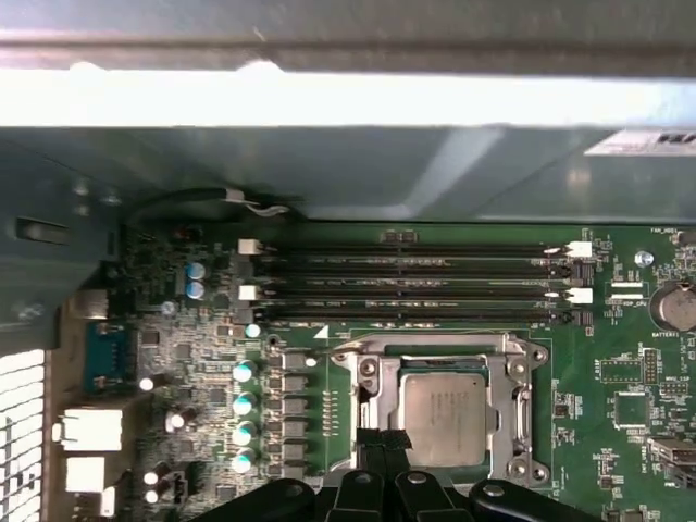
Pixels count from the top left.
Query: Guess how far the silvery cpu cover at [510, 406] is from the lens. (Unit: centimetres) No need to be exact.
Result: 20
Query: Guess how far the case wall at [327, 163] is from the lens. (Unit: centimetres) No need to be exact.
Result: 13
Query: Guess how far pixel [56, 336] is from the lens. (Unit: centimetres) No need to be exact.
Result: 17
